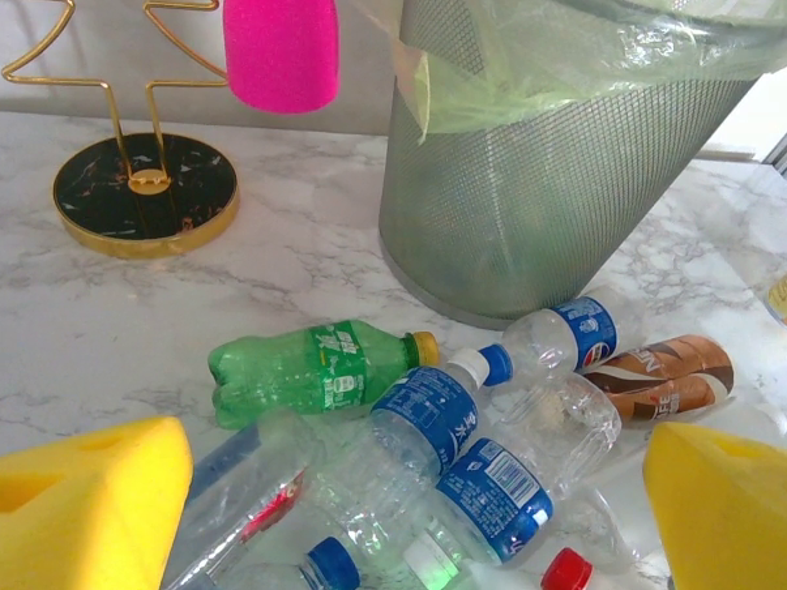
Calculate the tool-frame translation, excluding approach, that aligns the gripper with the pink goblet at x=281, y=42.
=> 9.2 cm left / 4.9 cm up
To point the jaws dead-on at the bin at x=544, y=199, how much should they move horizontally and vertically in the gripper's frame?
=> 8.1 cm right / 4.1 cm down
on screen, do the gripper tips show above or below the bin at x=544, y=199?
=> Below
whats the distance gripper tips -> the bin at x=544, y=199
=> Approximately 26.8 cm
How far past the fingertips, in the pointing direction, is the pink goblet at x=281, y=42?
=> Approximately 29.7 cm
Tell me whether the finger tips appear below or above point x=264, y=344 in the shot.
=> Below
